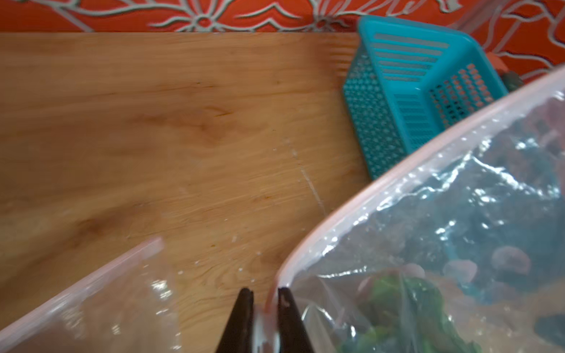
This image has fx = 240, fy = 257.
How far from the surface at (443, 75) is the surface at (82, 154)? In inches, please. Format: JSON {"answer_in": 22.9}
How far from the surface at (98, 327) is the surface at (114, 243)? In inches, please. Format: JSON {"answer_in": 2.6}
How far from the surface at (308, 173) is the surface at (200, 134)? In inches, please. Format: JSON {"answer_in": 6.1}
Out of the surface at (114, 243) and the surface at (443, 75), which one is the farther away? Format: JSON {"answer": "surface at (443, 75)"}
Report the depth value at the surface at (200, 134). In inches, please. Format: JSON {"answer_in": 12.0}
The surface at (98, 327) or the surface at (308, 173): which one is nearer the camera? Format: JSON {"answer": "surface at (98, 327)"}
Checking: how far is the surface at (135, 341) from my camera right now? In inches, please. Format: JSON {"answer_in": 8.7}
